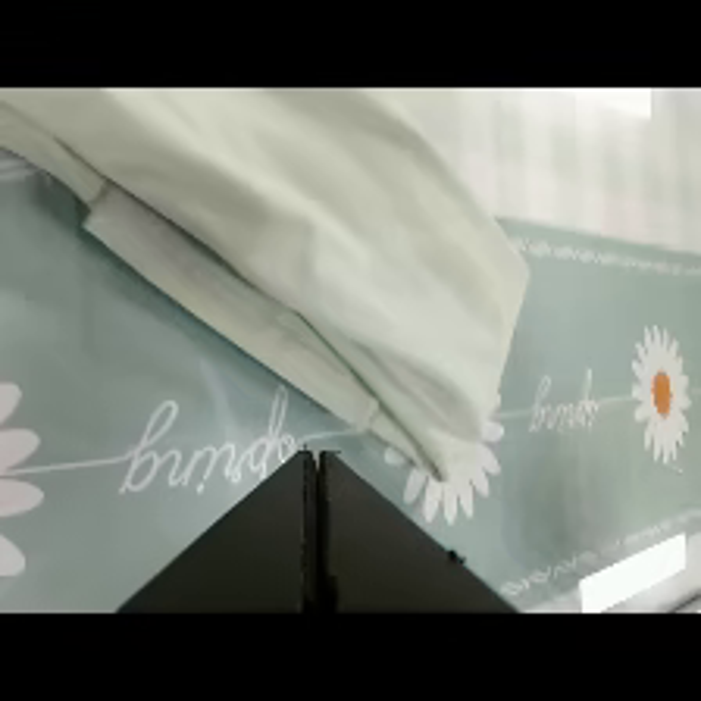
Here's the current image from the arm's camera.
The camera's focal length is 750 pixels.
(1) between pixel (524, 549) and pixel (236, 311) which is further from camera
Options: pixel (524, 549) | pixel (236, 311)
Solution: pixel (524, 549)
(2) between pixel (154, 276) and pixel (567, 542) which is further from camera
Options: pixel (567, 542) | pixel (154, 276)
Solution: pixel (567, 542)
(3) between pixel (233, 436) and pixel (486, 204) which is further from camera
Options: pixel (486, 204) | pixel (233, 436)
Solution: pixel (486, 204)
(4) How far is pixel (436, 123) from me, looking through this camera?
Options: 47.9 cm | 68.1 cm
Solution: 47.9 cm
(5) Estimate the true distance between pixel (154, 276) and pixel (436, 123).
Options: 34.3 cm | 23.5 cm
Solution: 23.5 cm
